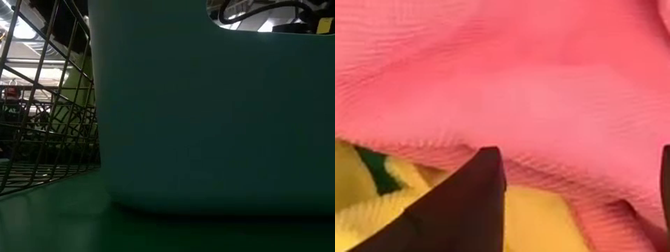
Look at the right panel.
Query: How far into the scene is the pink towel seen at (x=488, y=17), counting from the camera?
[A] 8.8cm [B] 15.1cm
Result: B
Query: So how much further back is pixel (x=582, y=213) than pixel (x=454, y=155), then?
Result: 2.3cm
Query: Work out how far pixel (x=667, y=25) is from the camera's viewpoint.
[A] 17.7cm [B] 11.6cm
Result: A
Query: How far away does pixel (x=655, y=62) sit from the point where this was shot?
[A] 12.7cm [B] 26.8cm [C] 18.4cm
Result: C
